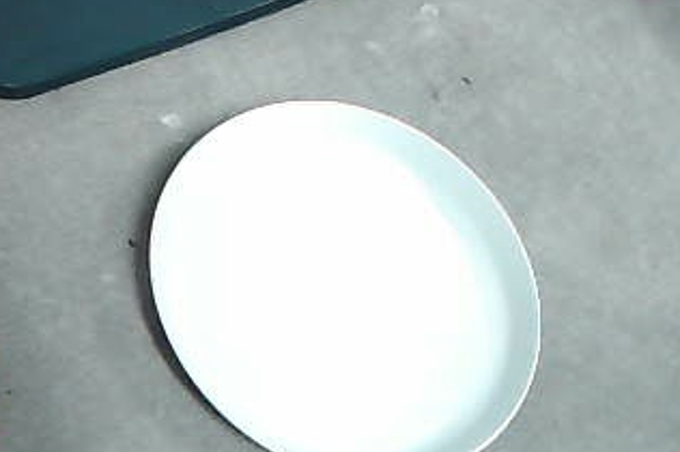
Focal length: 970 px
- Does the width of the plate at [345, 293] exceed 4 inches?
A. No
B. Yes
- B. Yes
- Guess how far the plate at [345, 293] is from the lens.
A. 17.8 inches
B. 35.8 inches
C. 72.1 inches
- A. 17.8 inches
